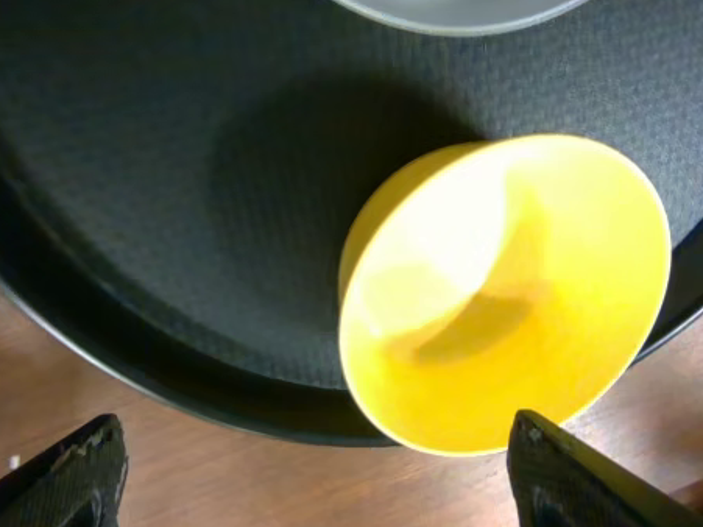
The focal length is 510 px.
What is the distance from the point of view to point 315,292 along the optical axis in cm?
20.5

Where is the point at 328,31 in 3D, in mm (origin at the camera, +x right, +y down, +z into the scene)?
(-8, -77, 167)

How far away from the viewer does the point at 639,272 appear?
0.625 ft

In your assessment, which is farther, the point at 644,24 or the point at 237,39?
the point at 644,24

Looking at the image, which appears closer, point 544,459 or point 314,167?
point 544,459

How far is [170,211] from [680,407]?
0.30 meters

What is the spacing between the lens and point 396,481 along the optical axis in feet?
0.87

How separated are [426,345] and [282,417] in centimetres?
6.8

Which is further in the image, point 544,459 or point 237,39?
point 237,39

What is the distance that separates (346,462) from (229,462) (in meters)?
0.06

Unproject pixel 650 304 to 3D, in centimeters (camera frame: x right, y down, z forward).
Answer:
(11.0, 1.5, 19.3)

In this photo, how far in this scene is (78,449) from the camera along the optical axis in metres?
0.07

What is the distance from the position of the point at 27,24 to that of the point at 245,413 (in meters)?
0.15

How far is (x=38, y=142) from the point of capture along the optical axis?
155 millimetres

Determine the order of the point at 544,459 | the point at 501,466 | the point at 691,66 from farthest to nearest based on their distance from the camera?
the point at 501,466 → the point at 691,66 → the point at 544,459

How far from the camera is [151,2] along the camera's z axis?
0.15m

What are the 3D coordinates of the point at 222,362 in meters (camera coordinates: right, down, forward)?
(-0.053, 0.040, 0.203)

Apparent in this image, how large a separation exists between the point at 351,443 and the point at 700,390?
0.22m

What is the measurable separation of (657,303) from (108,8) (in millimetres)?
211

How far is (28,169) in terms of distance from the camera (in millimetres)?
157

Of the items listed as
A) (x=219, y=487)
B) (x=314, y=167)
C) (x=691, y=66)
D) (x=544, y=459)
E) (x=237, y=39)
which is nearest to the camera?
(x=544, y=459)

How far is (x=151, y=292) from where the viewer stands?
18.5cm

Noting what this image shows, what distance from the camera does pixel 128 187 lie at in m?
0.17
